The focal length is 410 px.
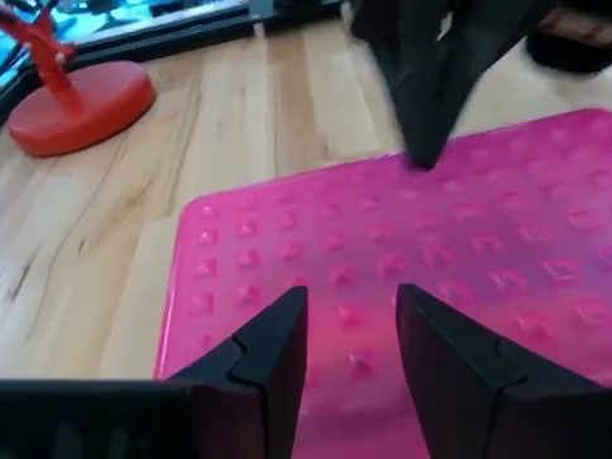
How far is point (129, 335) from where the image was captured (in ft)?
0.74

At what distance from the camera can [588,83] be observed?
0.996ft

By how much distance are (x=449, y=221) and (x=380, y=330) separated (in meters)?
0.05

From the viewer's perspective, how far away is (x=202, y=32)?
0.52 m

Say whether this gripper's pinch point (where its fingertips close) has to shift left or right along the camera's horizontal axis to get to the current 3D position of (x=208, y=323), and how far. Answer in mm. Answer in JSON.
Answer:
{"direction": "left", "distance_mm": 46}

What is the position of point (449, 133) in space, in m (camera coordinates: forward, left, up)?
(0.162, -0.057, 0.038)

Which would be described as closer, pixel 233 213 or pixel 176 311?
pixel 176 311

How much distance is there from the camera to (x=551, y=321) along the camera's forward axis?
11.5cm

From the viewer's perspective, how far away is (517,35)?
171 mm

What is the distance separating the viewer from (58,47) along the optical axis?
404mm

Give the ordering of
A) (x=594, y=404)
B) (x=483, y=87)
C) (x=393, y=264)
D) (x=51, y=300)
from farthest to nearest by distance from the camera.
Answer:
(x=483, y=87) → (x=51, y=300) → (x=393, y=264) → (x=594, y=404)

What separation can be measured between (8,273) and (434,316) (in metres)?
0.31

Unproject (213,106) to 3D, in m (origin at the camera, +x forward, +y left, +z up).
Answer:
(0.406, 0.090, 0.120)

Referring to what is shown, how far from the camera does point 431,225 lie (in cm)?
15.0

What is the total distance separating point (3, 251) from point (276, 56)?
0.32 metres

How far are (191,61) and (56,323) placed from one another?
1.195 ft

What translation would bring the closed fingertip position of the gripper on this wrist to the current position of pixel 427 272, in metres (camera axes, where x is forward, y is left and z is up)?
(0.026, -0.027, 0.006)

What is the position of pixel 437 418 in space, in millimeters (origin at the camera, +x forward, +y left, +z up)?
(78, -25, -36)

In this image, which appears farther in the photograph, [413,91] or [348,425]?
[413,91]

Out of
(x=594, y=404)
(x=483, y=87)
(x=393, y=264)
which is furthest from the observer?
(x=483, y=87)

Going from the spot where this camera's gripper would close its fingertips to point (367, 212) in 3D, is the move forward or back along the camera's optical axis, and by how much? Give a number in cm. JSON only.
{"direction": "forward", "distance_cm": 5.2}

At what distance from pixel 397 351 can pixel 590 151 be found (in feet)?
0.38

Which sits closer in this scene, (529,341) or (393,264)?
(529,341)

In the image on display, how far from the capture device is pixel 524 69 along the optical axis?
0.34 metres

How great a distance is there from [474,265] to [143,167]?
0.30 m

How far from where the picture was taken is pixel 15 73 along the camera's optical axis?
1.748 ft

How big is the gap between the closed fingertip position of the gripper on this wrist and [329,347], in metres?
0.02
